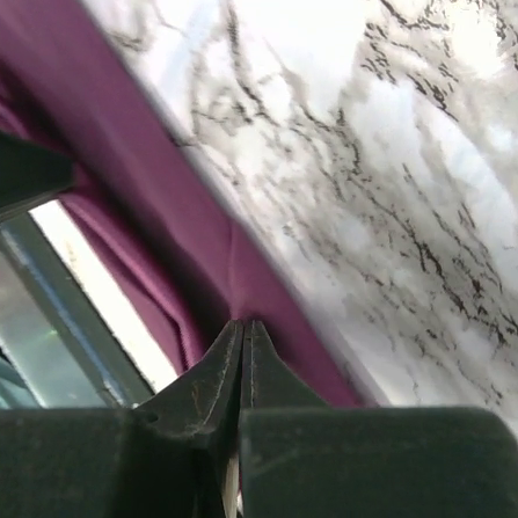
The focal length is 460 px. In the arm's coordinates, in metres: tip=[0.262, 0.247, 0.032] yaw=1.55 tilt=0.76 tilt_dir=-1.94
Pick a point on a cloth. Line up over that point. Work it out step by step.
Cloth: at (22, 57)
Going straight down, the gripper lands at: (273, 310)
Error right in the image ≈ -0.136 m
Error up in the image ≈ 0.064 m
Image right, in the arm's axes = (cos(yaw), sin(yaw)) = (cos(1.55), sin(1.55)) = (0.021, 1.000)
Image up, in the arm's axes = (-sin(yaw), cos(yaw)) = (-1.000, 0.021)
Move = error right × image right + error up × image up = -0.136 × (0.021, 1.000) + 0.064 × (-1.000, 0.021) = (-0.067, -0.135) m
New position = tip + move = (0.262, 0.247) + (-0.067, -0.135) = (0.195, 0.112) m
Distance to move = √((-0.067)² + (-0.135)²) = 0.151 m
Already lined up (within 0.02 m)? 0.151 ≥ 0.02, so no
